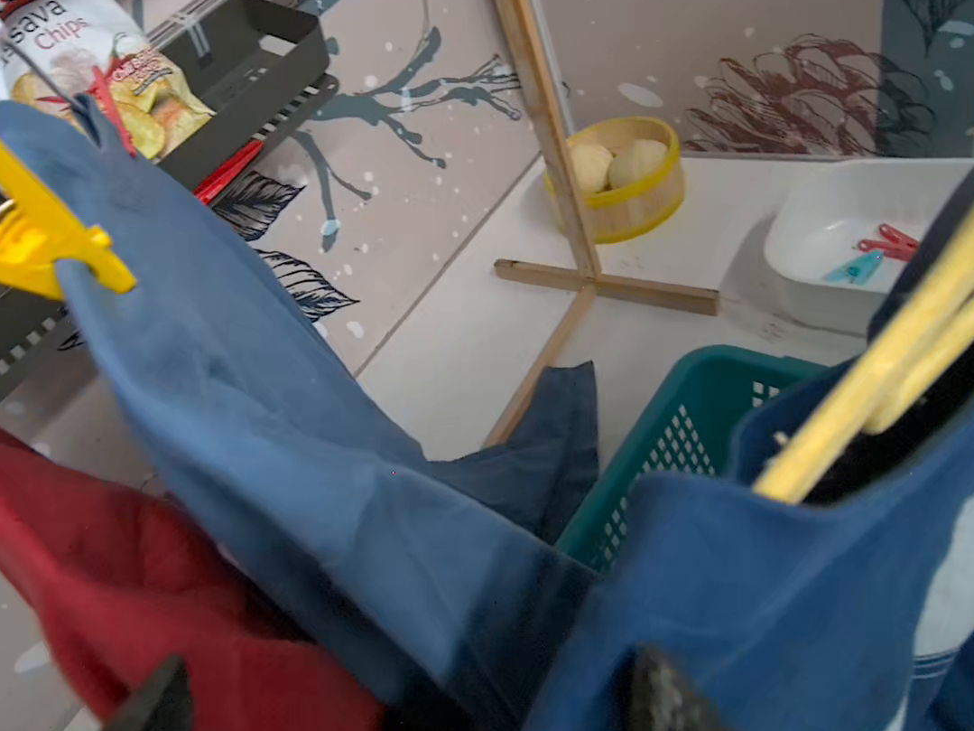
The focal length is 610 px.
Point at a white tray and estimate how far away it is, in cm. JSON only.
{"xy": [846, 197], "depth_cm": 59.4}
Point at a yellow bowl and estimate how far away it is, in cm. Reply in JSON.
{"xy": [635, 209], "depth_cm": 71.8}
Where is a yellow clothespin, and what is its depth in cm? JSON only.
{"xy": [9, 249], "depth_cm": 12.6}
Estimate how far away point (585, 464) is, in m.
0.56
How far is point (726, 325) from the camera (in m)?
0.60
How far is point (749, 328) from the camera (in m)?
0.58
